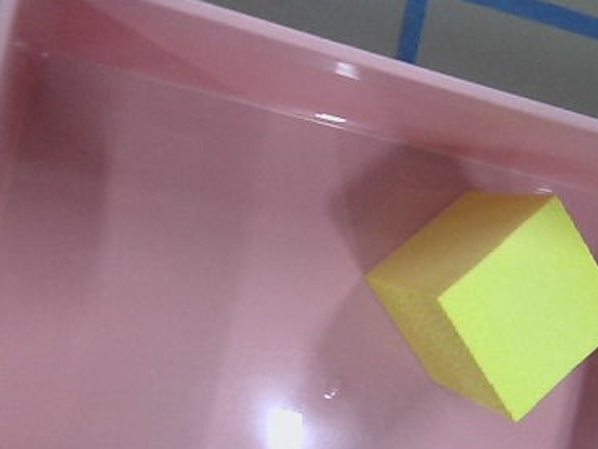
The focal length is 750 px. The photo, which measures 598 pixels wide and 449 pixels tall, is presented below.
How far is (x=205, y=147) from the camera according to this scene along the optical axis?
0.964 feet

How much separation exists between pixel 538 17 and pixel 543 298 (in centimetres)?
13.7

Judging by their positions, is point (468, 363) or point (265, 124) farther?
point (265, 124)

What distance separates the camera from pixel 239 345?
30.5 centimetres

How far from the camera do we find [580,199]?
0.350 m

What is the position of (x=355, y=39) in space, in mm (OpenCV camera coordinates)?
(23, -77, 314)

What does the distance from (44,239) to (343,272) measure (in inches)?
4.77

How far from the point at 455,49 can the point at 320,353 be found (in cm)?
14.3

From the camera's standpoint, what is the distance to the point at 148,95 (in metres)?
0.284

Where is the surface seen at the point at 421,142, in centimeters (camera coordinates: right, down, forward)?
(5.0, -3.4, 31.2)

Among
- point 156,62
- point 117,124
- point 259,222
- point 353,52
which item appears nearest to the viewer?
point 353,52

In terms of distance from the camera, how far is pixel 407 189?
1.059 ft

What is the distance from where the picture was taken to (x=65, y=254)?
0.280 metres

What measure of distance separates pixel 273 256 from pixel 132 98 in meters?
0.084

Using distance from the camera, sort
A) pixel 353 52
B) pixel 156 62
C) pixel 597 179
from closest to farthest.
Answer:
pixel 353 52 < pixel 156 62 < pixel 597 179

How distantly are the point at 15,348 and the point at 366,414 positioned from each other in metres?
0.147

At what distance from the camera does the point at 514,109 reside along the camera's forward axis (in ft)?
0.752

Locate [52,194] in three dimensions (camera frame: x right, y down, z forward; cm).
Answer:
(-9.2, -1.1, 27.6)

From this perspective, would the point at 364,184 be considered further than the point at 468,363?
Yes

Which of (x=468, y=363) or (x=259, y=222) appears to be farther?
(x=259, y=222)

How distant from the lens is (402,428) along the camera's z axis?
13.09 inches

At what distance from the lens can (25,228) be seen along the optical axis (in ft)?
0.899

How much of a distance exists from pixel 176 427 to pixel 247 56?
0.505ft
